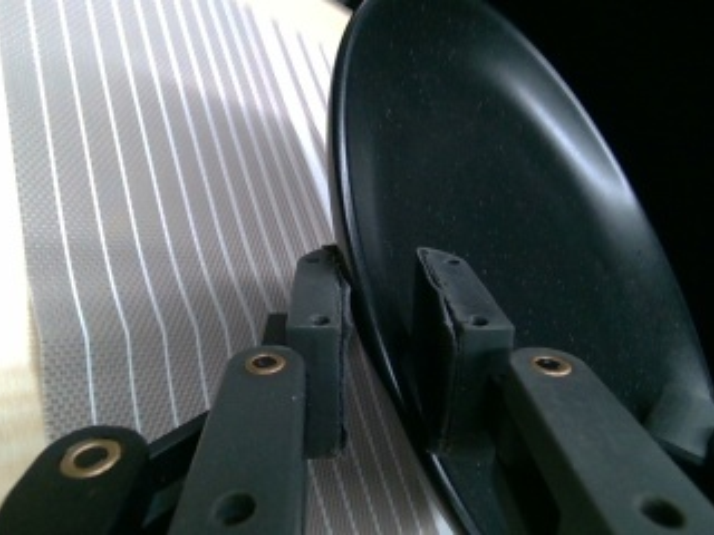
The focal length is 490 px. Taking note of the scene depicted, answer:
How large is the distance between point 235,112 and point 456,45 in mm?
123

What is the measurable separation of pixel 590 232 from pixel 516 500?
0.18 m

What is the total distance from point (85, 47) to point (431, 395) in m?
0.21

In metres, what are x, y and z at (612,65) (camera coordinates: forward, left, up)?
(0.228, -0.118, 0.094)

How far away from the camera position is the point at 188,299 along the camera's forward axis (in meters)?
0.19

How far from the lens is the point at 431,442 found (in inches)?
3.31

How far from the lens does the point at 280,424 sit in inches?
2.31

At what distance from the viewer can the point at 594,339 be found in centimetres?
20.4

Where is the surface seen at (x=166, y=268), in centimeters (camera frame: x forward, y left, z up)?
(18.4, 7.4, 0.0)

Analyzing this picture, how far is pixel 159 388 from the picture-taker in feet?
0.53

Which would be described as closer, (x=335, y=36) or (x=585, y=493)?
(x=585, y=493)

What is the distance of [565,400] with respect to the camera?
64 millimetres

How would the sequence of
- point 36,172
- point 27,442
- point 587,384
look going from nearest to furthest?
point 587,384
point 27,442
point 36,172

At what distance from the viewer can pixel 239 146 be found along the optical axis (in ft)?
0.82

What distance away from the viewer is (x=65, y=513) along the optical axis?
0.158 ft

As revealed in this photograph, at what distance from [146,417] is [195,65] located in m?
0.19

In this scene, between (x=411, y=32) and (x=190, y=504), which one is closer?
(x=190, y=504)

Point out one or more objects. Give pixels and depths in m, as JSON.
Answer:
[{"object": "mat", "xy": [157, 210], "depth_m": 0.194}]
